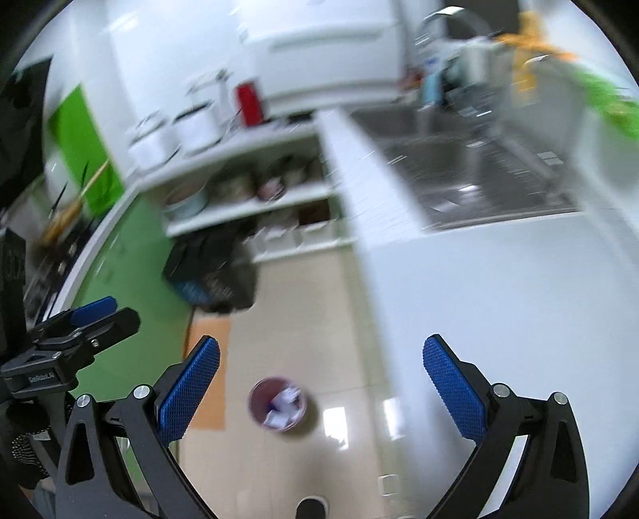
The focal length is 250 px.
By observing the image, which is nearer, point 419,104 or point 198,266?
point 419,104

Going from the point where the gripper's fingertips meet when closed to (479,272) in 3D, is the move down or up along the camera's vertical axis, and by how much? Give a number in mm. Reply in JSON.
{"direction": "up", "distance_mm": 36}

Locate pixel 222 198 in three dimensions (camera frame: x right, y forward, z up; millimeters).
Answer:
(-563, 1263, 413)

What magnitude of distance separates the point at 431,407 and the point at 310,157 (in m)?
1.300

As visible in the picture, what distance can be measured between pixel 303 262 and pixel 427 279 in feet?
4.008

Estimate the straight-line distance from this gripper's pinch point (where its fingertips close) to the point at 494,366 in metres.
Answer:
0.170

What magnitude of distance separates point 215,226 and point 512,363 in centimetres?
132.9

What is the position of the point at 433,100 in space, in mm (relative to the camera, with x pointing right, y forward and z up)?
(429, 708, 665)

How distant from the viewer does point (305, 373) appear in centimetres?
101.3

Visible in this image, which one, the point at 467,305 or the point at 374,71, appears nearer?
the point at 467,305

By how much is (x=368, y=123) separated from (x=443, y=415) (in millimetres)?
932

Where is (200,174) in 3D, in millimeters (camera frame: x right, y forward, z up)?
(-715, 1234, 572)

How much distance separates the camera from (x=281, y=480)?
70.8cm

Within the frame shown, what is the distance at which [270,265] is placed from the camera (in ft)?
4.853

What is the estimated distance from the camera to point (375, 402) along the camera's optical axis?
2.891 ft

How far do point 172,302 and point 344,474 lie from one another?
1.154 meters

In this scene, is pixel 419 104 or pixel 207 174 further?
pixel 207 174

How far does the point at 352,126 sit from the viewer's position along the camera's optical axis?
1.981 feet

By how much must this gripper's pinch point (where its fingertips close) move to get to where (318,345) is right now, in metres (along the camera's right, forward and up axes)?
(-0.020, 0.963, -0.299)

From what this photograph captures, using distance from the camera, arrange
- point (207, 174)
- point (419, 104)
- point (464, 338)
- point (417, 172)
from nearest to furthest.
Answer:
1. point (464, 338)
2. point (417, 172)
3. point (419, 104)
4. point (207, 174)

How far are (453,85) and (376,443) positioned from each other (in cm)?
131.8

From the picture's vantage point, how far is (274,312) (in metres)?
1.253

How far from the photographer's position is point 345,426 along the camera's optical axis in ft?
2.733

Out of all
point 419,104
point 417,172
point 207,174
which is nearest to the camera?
point 417,172

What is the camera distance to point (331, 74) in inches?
26.74

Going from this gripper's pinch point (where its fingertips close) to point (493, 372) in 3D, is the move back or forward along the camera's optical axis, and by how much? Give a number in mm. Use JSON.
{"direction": "forward", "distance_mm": 40}

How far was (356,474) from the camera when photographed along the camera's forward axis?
69.0 centimetres
